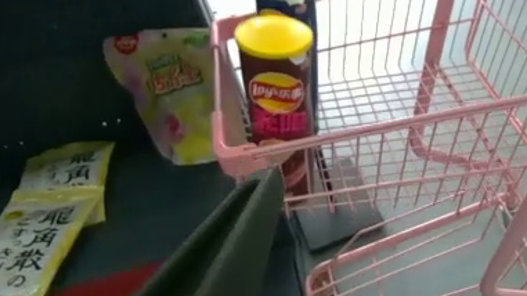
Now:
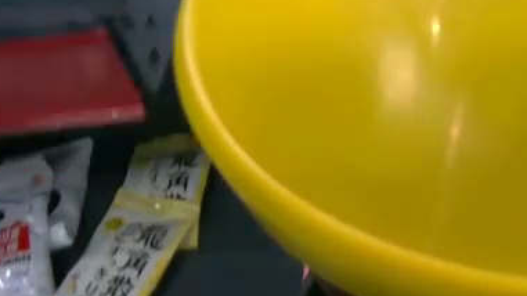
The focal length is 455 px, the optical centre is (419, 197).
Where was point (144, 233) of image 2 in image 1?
[49, 215]
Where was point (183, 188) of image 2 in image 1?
[84, 178]
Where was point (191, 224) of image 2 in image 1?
[97, 202]
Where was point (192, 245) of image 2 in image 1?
[100, 219]
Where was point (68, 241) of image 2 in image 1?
out of view
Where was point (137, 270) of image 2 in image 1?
[46, 242]
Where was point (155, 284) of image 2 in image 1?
[67, 251]
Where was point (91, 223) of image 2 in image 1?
out of view
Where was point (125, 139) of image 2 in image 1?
[15, 155]
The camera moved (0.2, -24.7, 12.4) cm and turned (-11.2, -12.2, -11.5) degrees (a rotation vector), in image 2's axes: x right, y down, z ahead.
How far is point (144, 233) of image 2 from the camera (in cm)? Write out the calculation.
In image 1: (49, 215)
Lens distortion: small
Without the rotation = (49, 215) rotated by (11.2, 12.2, 11.5) degrees = (193, 72)
Shift in y = 72 - 233 = -161 px
Pixels from centre = 72 - 197 = -125 px
Depth = (focal length · move down - pixels from centre · move ahead) / shift = (455 · (-24.7) - (-125) · 12.4) / (-161) = (-11238.5 - (-1550)) / (-161) = -9688.5 / (-161) = 60.2 cm
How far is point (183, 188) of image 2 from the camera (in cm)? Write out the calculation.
In image 1: (84, 178)
Lens distortion: small
Without the rotation = (84, 178) rotated by (11.2, 12.2, 11.5) degrees = (223, 42)
Shift in y = 42 - 188 = -146 px
Pixels from centre = 42 - 197 = -155 px
Depth = (focal length · move down - pixels from centre · move ahead) / shift = (455 · (-24.7) - (-155) · 12.4) / (-146) = (-11238.5 - (-1922)) / (-146) = -9316.5 / (-146) = 63.8 cm
